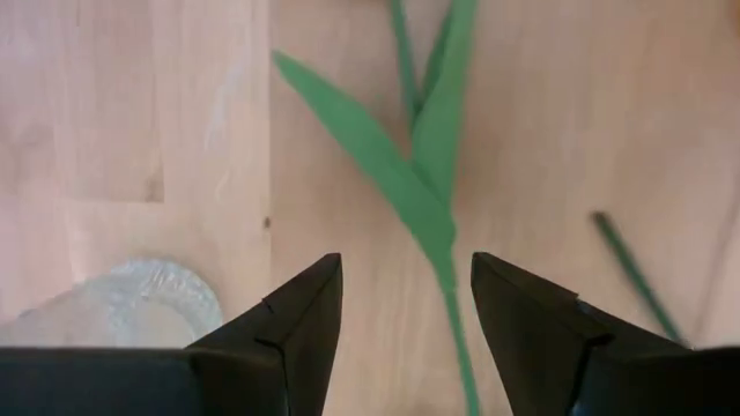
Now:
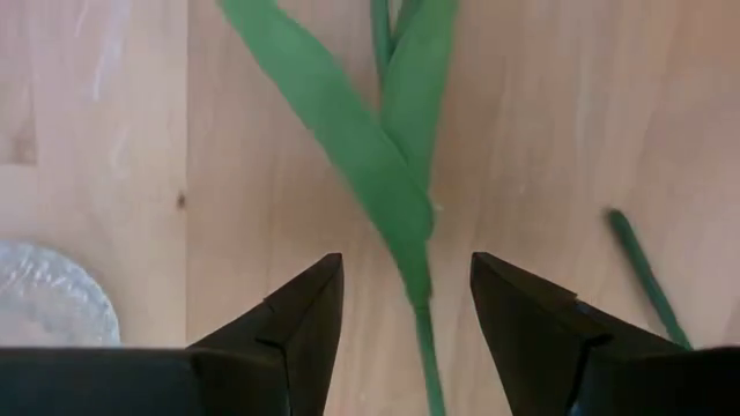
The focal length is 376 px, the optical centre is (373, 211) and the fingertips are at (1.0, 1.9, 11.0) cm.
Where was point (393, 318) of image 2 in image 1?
[429, 303]
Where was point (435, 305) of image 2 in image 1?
[460, 293]
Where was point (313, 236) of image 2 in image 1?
[367, 245]
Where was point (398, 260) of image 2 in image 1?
[431, 259]
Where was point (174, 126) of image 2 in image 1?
[260, 169]
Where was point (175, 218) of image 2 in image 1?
[262, 236]
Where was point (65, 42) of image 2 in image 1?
[184, 111]
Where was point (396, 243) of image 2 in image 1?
[428, 247]
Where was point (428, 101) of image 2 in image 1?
[446, 141]
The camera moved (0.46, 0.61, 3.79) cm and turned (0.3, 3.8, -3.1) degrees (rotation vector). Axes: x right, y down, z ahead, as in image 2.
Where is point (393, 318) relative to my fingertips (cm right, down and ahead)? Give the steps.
Same point in image 1: (429, 303)
Lens distortion: small, but the point shifts too little to triangulate reliably
Depth ~ 12.5 cm
Right of the camera = (x - centre x) * depth / focal length = (393 - 373) * 12.5 / 376 = 0.7 cm
Down from the camera = (y - centre y) * depth / focal length = (318 - 211) * 12.5 / 376 = 3.6 cm
From the fingertips = (right, down, depth) - fingertips = (0.7, 3.6, 12.5) - (1.0, 1.9, 11.0) = (-0.3, 1.7, 1.5) cm
Between the fingers? no
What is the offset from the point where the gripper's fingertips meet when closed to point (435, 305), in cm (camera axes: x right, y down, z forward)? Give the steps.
Same point in image 1: (460, 293)
Lens distortion: small
Corrected for the turn = (460, 293) rotated by (-0.3, -3.8, 3.1) degrees = (430, 298)
Shift in y = 298 - 305 = -7 px, too small to triangulate
Depth ~ 12.4 cm
Right of the camera = (x - centre x) * depth / focal length = (435 - 373) * 12.4 / 376 = 2.0 cm
Down from the camera = (y - centre y) * depth / focal length = (305 - 211) * 12.4 / 376 = 3.1 cm
From the fingertips = (right, down, depth) - fingertips = (2.0, 3.1, 12.4) - (1.0, 1.9, 11.0) = (1.0, 1.2, 1.4) cm
Between the fingers? maybe
